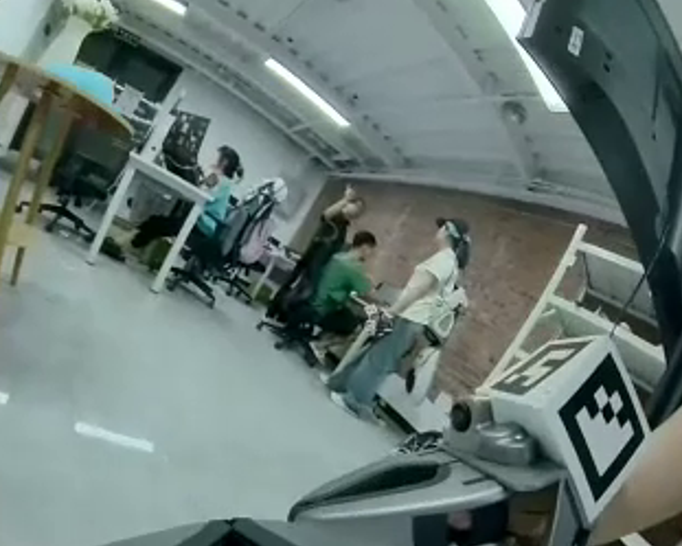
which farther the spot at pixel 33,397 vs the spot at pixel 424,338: the spot at pixel 424,338
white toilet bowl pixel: white toilet bowl not visible
